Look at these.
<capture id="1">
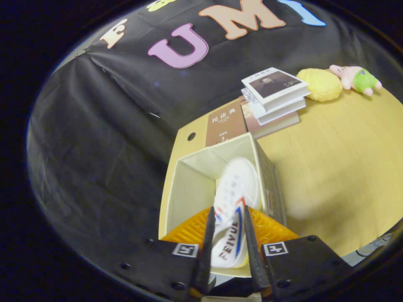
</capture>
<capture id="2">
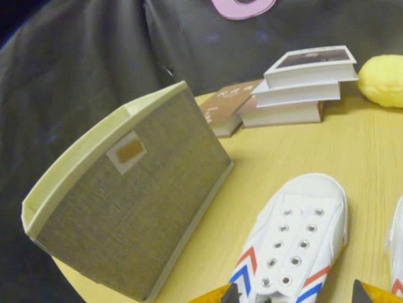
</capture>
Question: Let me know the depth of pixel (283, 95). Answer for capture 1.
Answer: 0.304 meters.

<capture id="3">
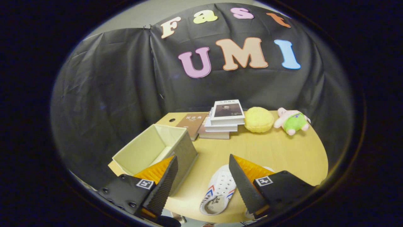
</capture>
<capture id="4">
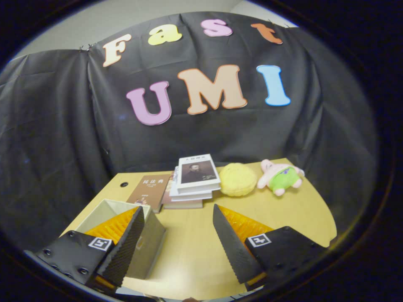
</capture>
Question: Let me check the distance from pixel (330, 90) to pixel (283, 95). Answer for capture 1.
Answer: 0.179 meters.

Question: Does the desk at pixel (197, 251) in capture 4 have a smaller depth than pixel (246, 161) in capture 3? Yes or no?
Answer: No.

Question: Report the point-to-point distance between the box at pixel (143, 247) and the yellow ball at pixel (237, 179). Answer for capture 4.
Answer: 0.432 meters.

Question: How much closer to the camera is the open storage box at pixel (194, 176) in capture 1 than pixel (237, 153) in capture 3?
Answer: 0.058 meters.

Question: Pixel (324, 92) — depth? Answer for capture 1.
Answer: 0.260 meters.

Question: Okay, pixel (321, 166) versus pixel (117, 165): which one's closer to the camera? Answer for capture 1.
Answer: Pixel (321, 166).

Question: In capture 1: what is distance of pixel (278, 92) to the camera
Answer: 0.320 meters.

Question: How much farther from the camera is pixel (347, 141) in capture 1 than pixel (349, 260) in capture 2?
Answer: 0.046 meters.

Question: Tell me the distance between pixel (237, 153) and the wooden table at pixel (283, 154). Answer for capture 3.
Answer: 0.215 meters.

